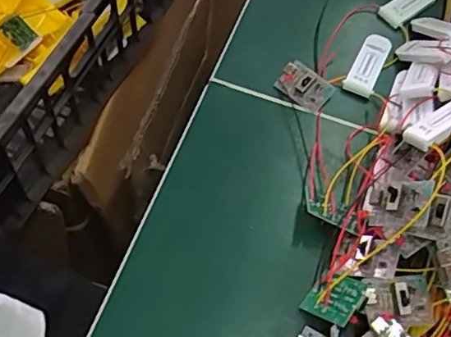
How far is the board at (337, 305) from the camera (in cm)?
29.9
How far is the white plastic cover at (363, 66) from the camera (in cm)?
41.1
